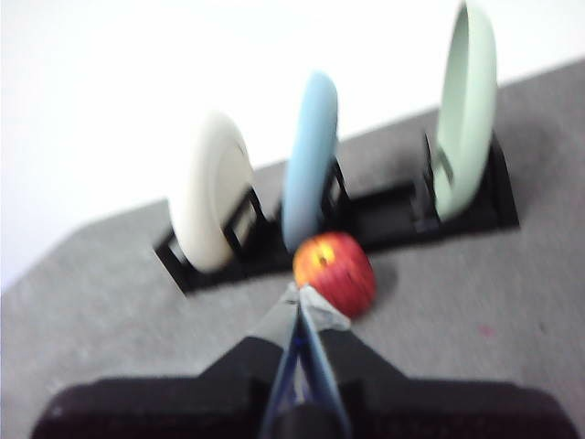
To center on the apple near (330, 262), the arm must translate right.
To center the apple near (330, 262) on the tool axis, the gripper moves 0.027 metres right and 0.092 metres down.
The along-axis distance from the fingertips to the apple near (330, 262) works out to 0.201 metres.
